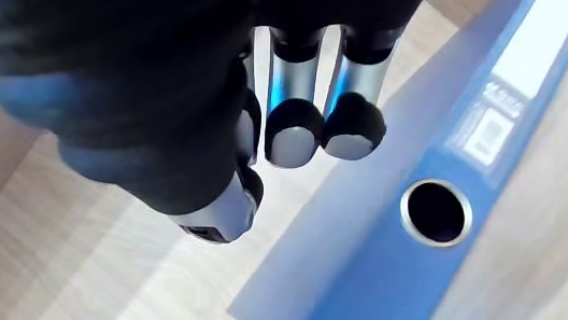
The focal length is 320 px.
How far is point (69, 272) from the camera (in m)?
0.44
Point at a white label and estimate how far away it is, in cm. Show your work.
Pixel: (485, 142)
Opposite edges: (475, 128), (503, 145)
Span in the image = √((503 - 475)² + (145 - 128)²) = 33 px
True span ≈ 1.4 cm
Depth = focal length · true span / span in the image = 320 · 1.4 / 33 = 13.6 cm
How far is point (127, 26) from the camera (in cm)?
4.5
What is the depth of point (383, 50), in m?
0.10
